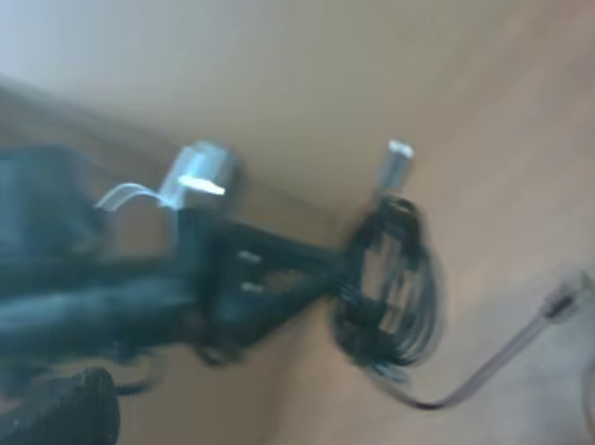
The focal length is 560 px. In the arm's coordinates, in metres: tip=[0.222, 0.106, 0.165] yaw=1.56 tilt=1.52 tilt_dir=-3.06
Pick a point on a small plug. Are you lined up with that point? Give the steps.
Small plug: pixel (570, 294)
Where the gripper would land if lowered vertically: right of the image
Error right in the image ≈ -0.080 m
Error up in the image ≈ 0.202 m
Image right, in the arm's axes = (cos(yaw), sin(yaw)) = (cos(1.56), sin(1.56)) = (0.011, 1.000)
Image up, in the arm's axes = (-sin(yaw), cos(yaw)) = (-1.000, 0.011)
Move = error right × image right + error up × image up = -0.080 × (0.011, 1.000) + 0.202 × (-1.000, 0.011) = (-0.203, -0.078) m
Goal = tip + move = (0.222, 0.106) + (-0.203, -0.078) = (0.019, 0.028) m
Length of the move = √((-0.203)² + (-0.078)²) = 0.217 m
Lined up (within 0.02 m)? 0.217 ≥ 0.02, so no
